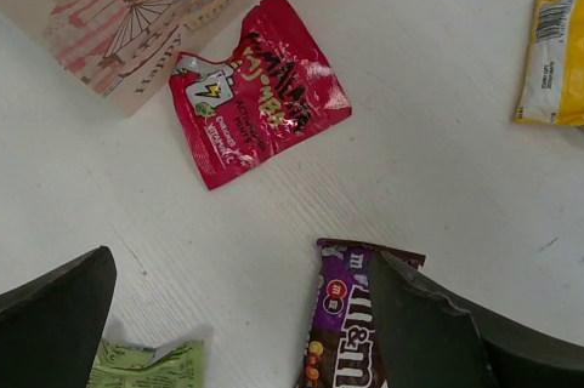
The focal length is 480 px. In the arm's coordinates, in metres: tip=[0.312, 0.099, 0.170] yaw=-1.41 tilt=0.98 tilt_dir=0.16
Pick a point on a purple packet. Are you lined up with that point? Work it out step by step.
Purple packet: at (347, 348)
Where the gripper would land if lowered straight down: (250, 258)
Offset right in the picture ≈ 0.057 m
Offset up in the picture ≈ -0.053 m
Picture right, in the arm's axes = (cos(yaw), sin(yaw)) = (cos(-1.41), sin(-1.41)) = (0.160, -0.987)
Picture up, in the arm's axes = (-sin(yaw), cos(yaw)) = (0.987, 0.160)
Move = offset right · picture right + offset up · picture up = 0.057 · (0.160, -0.987) + (-0.053) · (0.987, 0.160) = (-0.043, -0.065) m
Target = tip + move = (0.312, 0.099) + (-0.043, -0.065) = (0.269, 0.034) m
Length of the move = √((-0.043)² + (-0.065)²) = 0.078 m
Lined up (within 0.02 m)? 0.078 ≥ 0.02, so no
